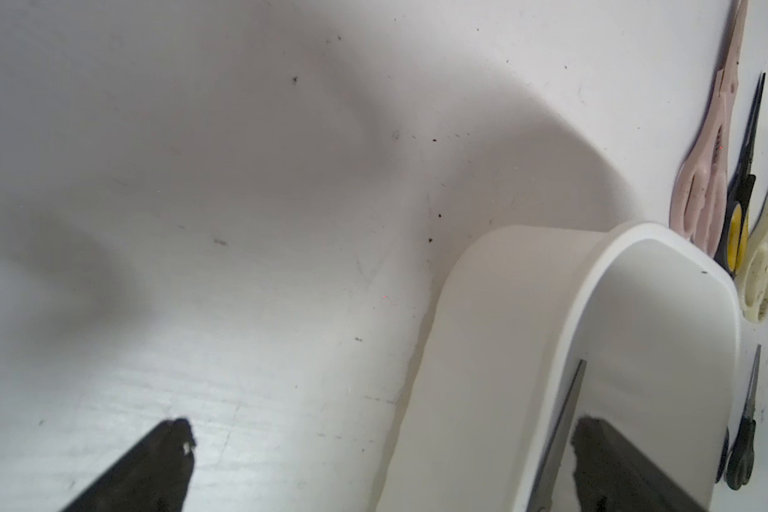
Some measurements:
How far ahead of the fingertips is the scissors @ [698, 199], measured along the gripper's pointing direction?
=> about 8.3 in
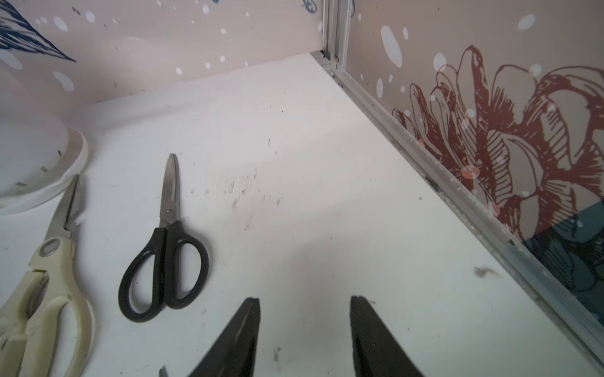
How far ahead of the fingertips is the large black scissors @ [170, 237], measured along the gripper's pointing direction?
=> about 3.4 in
